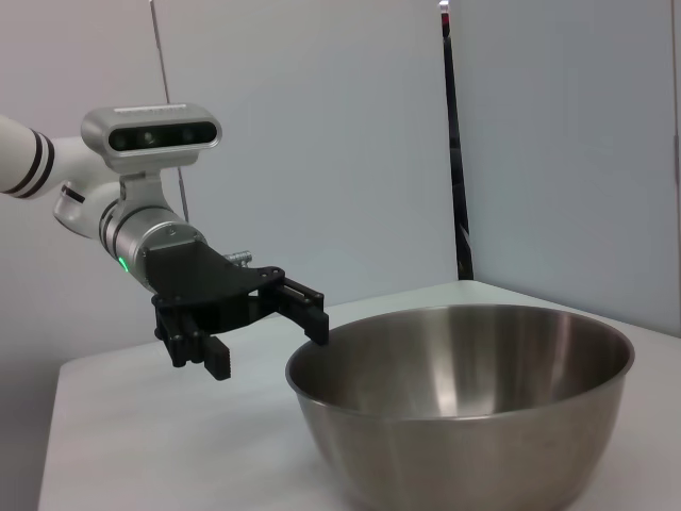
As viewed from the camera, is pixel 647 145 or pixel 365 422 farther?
pixel 647 145

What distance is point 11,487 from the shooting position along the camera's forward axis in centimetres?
82.6

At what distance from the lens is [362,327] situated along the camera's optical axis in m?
0.52

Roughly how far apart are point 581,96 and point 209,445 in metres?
0.56

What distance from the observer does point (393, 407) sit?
1.659ft

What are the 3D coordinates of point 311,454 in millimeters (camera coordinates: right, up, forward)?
(-29, -154, 507)

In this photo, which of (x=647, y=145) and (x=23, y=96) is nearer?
(x=647, y=145)

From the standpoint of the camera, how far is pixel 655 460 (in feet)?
1.47

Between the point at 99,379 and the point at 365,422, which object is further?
the point at 99,379

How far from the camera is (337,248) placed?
958 mm

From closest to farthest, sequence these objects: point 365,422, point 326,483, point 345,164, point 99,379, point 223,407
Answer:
1. point 365,422
2. point 326,483
3. point 223,407
4. point 99,379
5. point 345,164

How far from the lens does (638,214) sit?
703 millimetres

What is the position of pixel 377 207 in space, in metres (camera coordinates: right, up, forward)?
(0.045, 0.076, 0.976)

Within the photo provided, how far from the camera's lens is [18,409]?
82.1cm

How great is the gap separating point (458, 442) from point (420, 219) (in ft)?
2.26

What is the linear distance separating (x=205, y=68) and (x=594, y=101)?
1.601 feet

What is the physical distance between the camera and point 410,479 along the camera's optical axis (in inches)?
13.97

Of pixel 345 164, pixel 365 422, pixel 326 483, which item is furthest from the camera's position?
pixel 345 164

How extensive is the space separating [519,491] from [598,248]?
19.23 inches

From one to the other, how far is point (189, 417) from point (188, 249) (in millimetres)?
208

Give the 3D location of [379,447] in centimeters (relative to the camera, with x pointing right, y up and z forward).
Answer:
(1.7, -10.5, 35.5)

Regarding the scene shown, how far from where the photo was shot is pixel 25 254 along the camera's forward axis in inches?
31.76

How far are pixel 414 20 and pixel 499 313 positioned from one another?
0.60 meters
